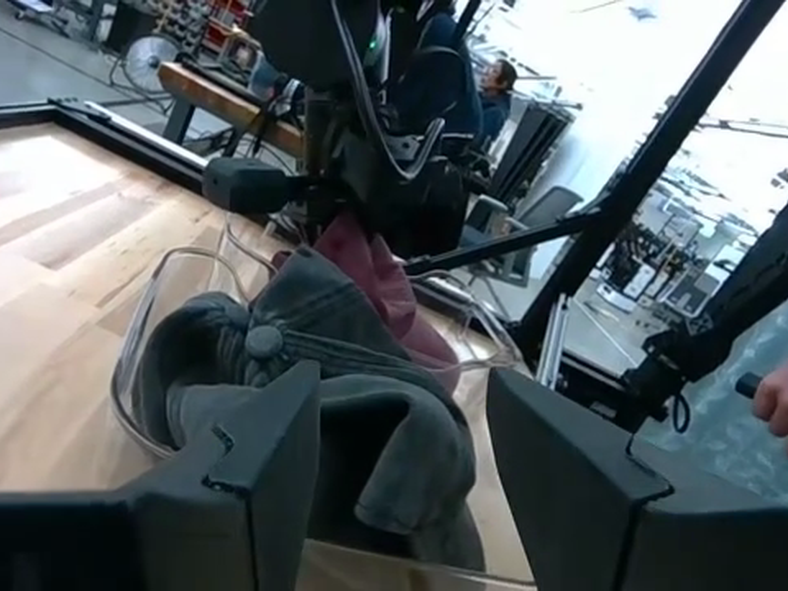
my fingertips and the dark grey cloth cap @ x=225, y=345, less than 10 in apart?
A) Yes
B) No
A
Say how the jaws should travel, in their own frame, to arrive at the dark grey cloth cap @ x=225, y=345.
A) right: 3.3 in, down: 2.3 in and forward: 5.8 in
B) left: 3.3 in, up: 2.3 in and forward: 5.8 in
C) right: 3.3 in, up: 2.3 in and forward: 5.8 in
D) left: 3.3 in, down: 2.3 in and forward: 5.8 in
D
